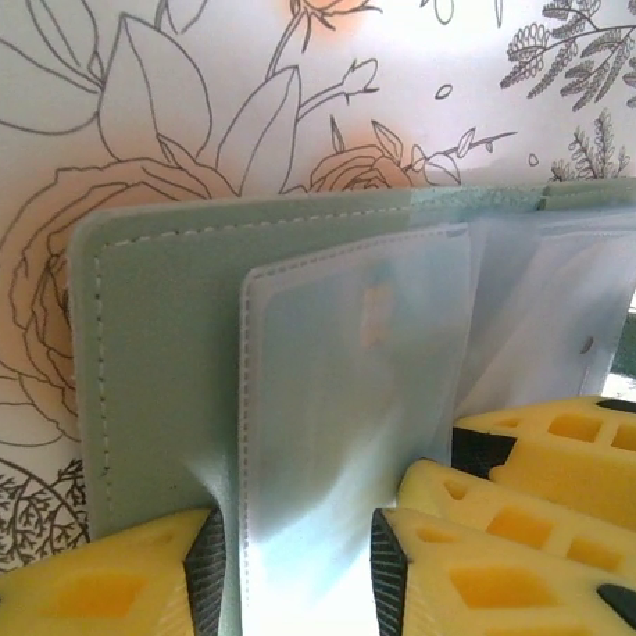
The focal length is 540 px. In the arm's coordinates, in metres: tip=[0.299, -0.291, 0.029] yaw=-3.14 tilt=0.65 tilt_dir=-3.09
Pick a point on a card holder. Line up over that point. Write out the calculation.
Card holder: pixel (159, 349)
Spot straight below the gripper: (285, 521)
Offset right in the image: about -0.018 m
Offset up in the image: about 0.037 m
Image right, in the arm's axes = (cos(yaw), sin(yaw)) = (cos(-3.14), sin(-3.14)) = (-1.000, -0.002)
Image up, in the arm's axes = (-sin(yaw), cos(yaw)) = (0.002, -1.000)
Move = offset right * image right + offset up * image up = -0.018 * (-1.000, -0.002) + 0.037 * (0.002, -1.000) = (0.018, -0.037) m
Goal = tip + move = (0.299, -0.291) + (0.018, -0.037) = (0.317, -0.328) m
Distance to move = sqrt(0.018^2 + (-0.037)^2) = 0.041 m
Lined up to begin with (within 0.02 m)? 0.041 >= 0.02, so no
